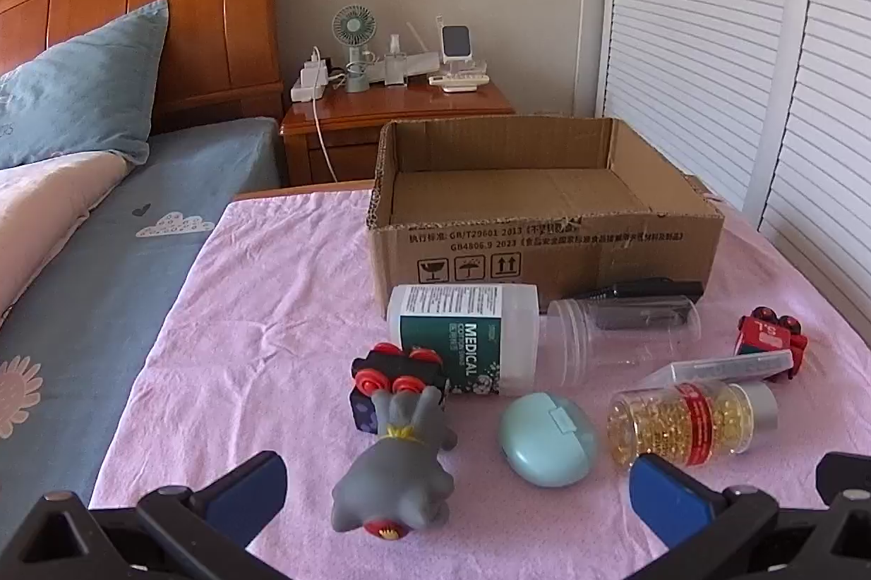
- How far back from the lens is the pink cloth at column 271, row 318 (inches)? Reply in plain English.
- The camera sees the pink cloth at column 271, row 318 at a depth of 15.1 in.
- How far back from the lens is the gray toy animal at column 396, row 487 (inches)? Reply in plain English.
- The camera sees the gray toy animal at column 396, row 487 at a depth of 8.9 in.
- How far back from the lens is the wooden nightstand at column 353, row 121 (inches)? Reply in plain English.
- The camera sees the wooden nightstand at column 353, row 121 at a depth of 38.3 in.
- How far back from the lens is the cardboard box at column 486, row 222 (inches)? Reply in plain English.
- The camera sees the cardboard box at column 486, row 222 at a depth of 13.0 in.
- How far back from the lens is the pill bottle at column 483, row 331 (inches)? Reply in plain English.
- The camera sees the pill bottle at column 483, row 331 at a depth of 11.2 in.
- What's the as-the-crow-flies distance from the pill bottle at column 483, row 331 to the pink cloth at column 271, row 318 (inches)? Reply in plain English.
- The estimated distance from the pink cloth at column 271, row 318 to the pill bottle at column 483, row 331 is 7.2 in.
